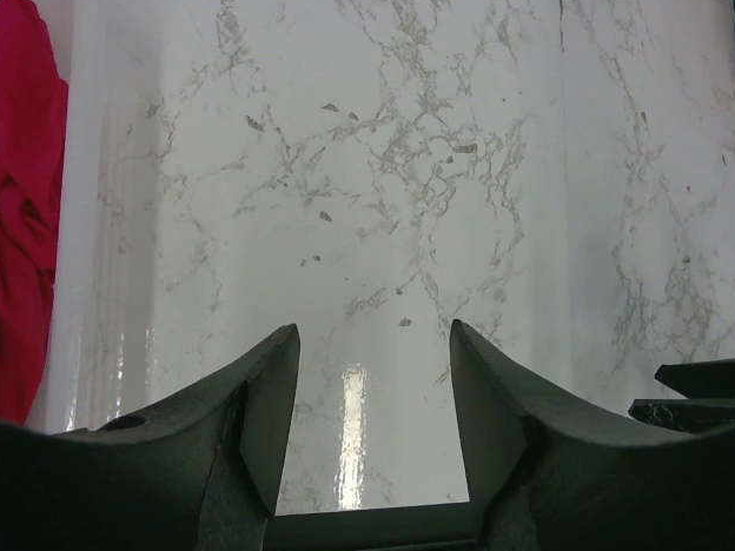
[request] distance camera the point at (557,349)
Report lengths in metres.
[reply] 0.412 m.
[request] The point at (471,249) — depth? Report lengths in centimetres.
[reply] Depth: 39.8 cm.
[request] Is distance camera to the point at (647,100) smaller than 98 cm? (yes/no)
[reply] yes
